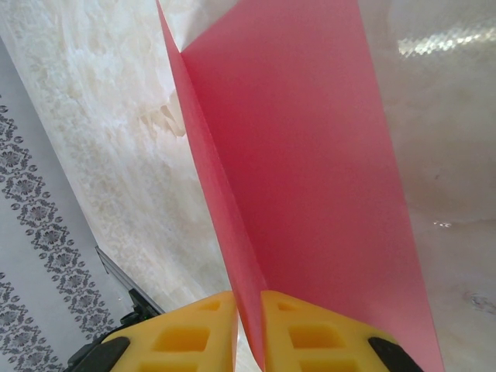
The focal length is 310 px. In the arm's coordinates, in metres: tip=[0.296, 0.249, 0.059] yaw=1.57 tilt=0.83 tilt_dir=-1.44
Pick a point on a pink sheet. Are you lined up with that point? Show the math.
Pink sheet: at (288, 135)
Where the gripper would land if lowered vertically: (339, 235)
Error right in the picture: about -0.028 m
Error up in the picture: about 0.035 m
Picture right, in the arm's axes = (cos(yaw), sin(yaw)) = (cos(1.57), sin(1.57)) = (0.001, 1.000)
Picture up, in the arm's axes = (-sin(yaw), cos(yaw)) = (-1.000, 0.001)
Move = error right * picture right + error up * picture up = -0.028 * (0.001, 1.000) + 0.035 * (-1.000, 0.001) = (-0.035, -0.028) m
New position = tip + move = (0.296, 0.249) + (-0.035, -0.028) = (0.261, 0.221) m
Length of the move = sqrt((-0.035)^2 + (-0.028)^2) = 0.045 m
Lined up (within 0.02 m)? 0.045 >= 0.02, so no
